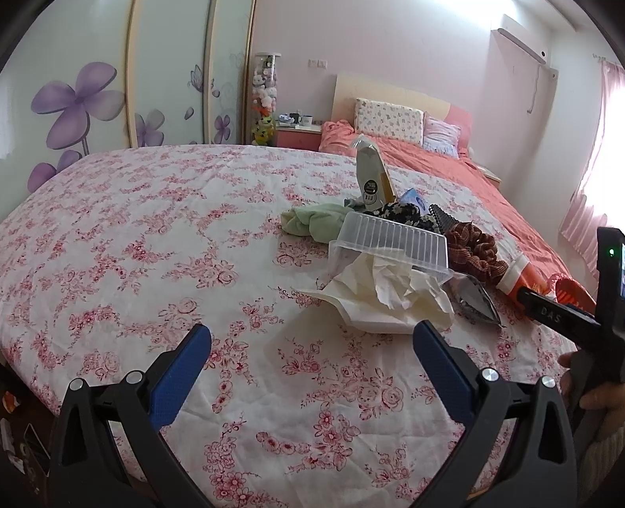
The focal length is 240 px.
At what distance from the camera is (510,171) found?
7.455 ft

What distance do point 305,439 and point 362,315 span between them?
0.086 m

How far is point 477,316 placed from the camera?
199 millimetres

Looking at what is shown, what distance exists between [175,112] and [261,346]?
1524 mm

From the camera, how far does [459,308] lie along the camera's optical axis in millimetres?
210

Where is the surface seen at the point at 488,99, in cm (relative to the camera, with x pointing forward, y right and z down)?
(178.7, 198.3, -175.6)

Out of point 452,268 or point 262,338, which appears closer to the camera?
point 262,338

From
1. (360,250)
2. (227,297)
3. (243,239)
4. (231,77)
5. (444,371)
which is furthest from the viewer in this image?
(231,77)

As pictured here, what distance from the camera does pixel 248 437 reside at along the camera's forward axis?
0.110 meters

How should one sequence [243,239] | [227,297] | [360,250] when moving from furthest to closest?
1. [243,239]
2. [227,297]
3. [360,250]

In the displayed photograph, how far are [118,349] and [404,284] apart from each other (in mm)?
220

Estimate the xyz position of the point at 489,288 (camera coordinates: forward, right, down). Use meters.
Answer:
(0.238, 0.216, 0.042)

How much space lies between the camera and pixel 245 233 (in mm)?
259

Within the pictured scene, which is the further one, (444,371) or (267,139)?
(267,139)

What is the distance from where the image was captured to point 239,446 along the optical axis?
0.105 metres

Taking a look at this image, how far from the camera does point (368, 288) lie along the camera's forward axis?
0.152 meters

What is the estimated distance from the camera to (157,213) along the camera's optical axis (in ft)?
0.890

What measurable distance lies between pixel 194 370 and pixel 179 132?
5.253 feet

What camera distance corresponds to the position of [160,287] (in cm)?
18.6

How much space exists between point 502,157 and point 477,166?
21.44 inches

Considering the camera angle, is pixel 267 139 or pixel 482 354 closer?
pixel 482 354

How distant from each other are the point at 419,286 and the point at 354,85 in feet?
7.896

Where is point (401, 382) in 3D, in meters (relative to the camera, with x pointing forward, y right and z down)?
(0.150, 0.064, 0.092)
